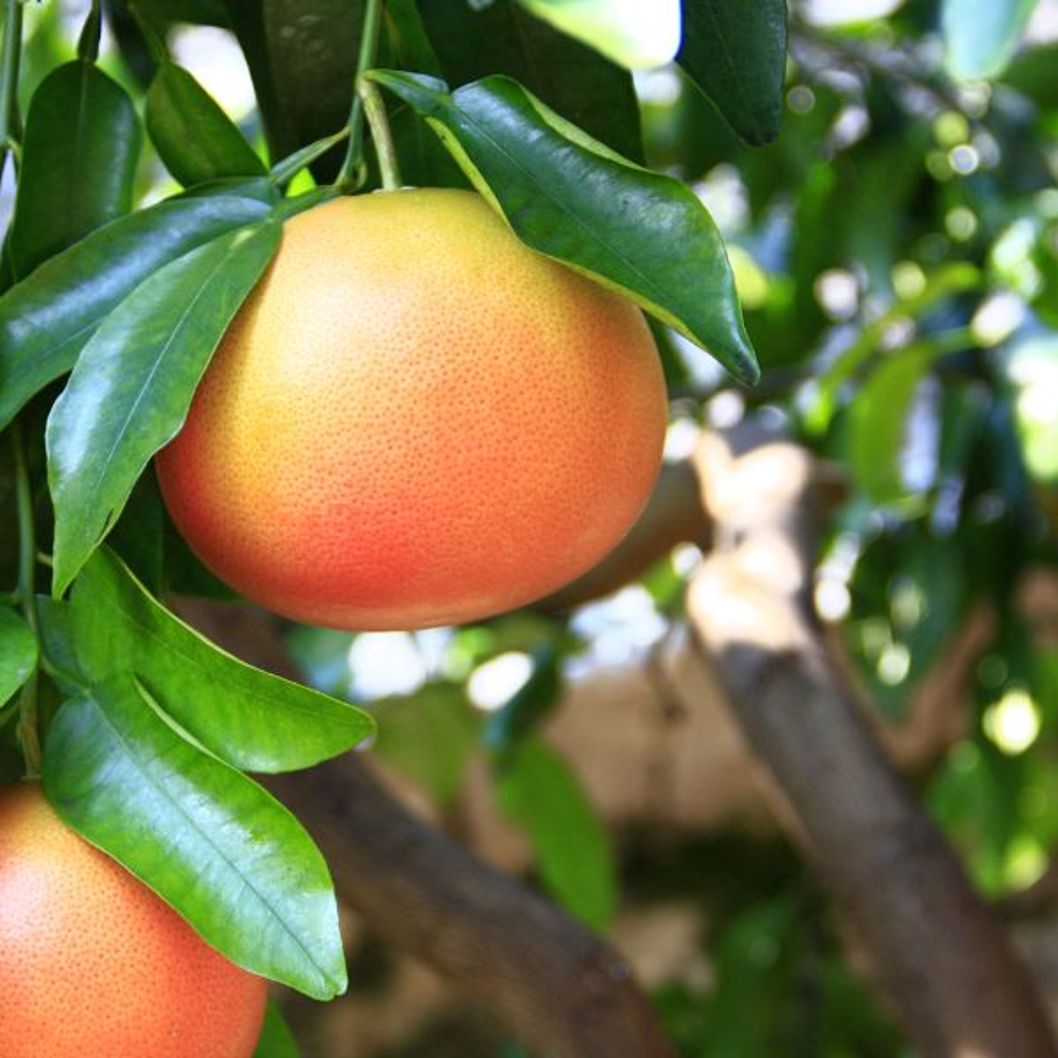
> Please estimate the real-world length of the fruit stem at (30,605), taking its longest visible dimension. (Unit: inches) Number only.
3.2
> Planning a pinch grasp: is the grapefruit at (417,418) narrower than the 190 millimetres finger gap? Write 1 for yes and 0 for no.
1
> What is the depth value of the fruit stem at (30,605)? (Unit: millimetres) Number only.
692
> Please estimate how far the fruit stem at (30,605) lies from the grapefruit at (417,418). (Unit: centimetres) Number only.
10.0
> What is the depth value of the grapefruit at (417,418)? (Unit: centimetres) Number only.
66.4
